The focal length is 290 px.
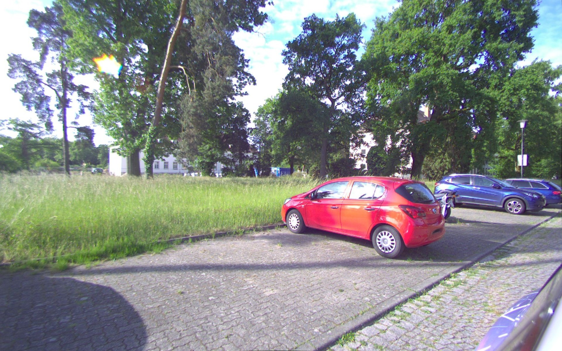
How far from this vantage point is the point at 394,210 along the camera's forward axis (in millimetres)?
5445

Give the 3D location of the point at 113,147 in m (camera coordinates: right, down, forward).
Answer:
(-14.40, -2.07, 25.53)

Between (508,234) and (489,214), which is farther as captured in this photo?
(489,214)

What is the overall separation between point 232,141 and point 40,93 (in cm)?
2761

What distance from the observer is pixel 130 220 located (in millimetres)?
6303

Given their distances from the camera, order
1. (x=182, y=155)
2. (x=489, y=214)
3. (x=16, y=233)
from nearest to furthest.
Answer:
(x=16, y=233) → (x=489, y=214) → (x=182, y=155)

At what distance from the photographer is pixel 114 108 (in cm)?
2569

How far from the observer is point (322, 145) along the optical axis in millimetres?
31519

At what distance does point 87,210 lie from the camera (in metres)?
6.10

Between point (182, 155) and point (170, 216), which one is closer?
point (170, 216)

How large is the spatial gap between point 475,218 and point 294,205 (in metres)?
7.16

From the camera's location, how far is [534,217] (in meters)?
11.0

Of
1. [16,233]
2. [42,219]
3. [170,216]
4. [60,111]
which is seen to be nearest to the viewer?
[16,233]

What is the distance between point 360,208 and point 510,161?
69273 millimetres

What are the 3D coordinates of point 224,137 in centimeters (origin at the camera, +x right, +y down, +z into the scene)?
(-1045, -665, 5789)

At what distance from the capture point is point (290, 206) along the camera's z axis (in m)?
7.50

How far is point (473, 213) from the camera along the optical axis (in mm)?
11537

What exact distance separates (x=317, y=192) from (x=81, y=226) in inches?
193

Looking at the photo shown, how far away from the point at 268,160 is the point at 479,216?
1686 inches

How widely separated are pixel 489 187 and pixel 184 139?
18632 mm

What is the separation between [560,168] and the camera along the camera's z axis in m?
60.2

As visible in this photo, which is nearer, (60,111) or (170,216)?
(170,216)

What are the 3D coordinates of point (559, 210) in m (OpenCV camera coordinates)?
(13.06, 1.70, 13.44)
